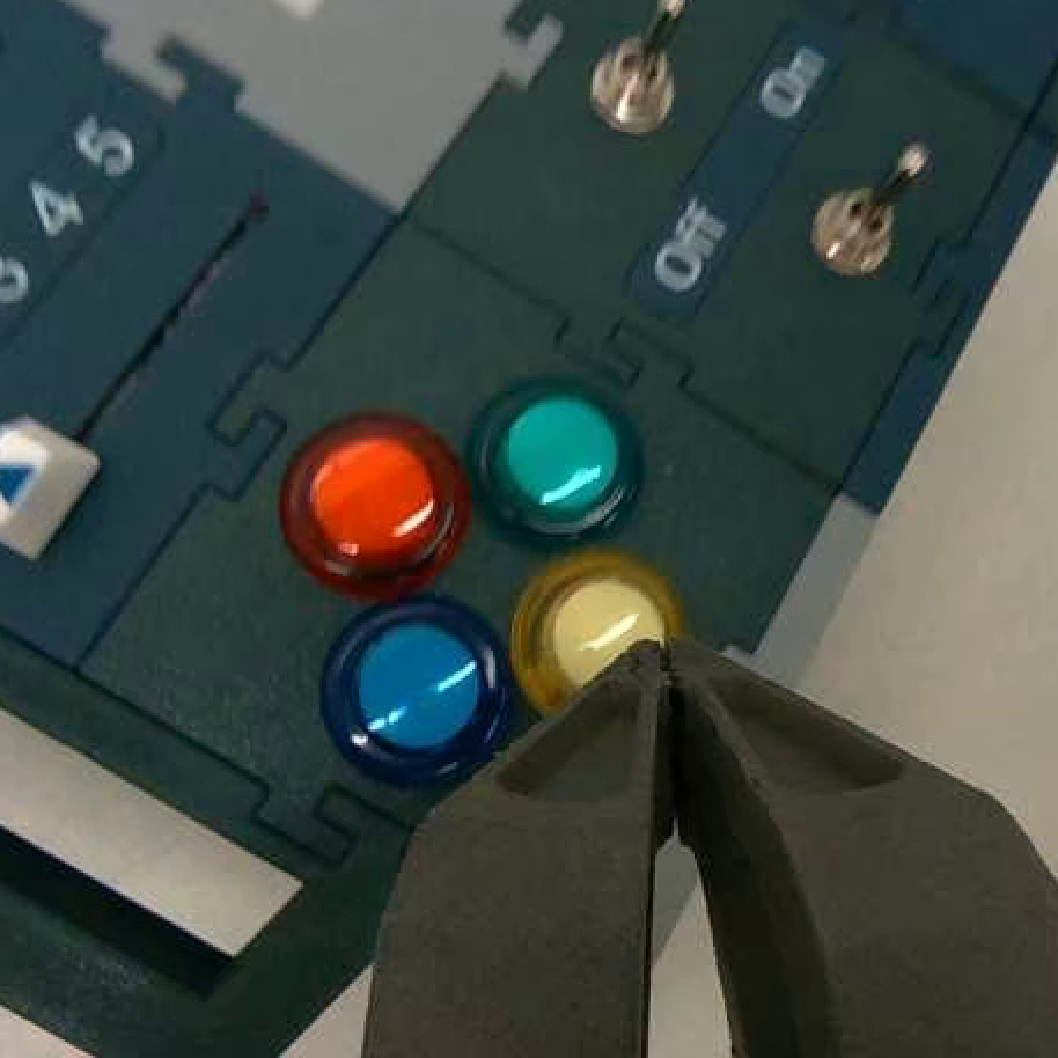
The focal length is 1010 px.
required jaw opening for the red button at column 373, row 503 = 3cm
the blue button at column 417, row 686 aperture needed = 3cm
